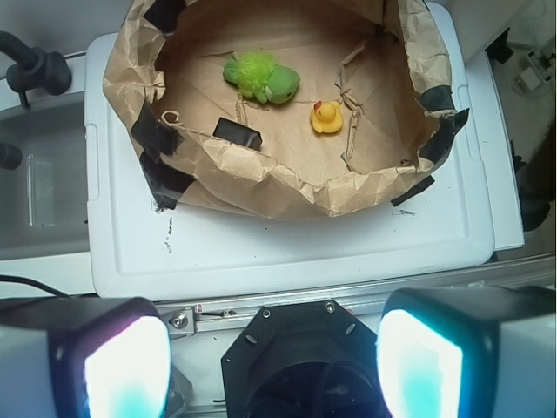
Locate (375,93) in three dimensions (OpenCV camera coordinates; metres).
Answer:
(0.122, -0.131, 0.309)

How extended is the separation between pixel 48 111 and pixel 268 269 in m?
0.347

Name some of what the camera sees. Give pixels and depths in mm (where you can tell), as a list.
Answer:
- green animal [261, 75]: 292 mm
- basin [43, 174]

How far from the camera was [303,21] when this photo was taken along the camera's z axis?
1.042ft

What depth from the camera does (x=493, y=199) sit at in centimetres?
31.8

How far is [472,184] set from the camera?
1.041 ft

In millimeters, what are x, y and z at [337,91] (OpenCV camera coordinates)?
(81, -136, 315)

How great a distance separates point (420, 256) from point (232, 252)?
0.680 ft

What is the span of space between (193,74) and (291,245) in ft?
0.723

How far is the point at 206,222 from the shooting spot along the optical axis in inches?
12.42

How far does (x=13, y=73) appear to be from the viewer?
0.318 m

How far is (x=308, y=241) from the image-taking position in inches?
12.32

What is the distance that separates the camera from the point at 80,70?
34.6 cm

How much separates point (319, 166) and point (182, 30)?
216mm

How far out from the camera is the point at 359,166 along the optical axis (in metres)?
0.307
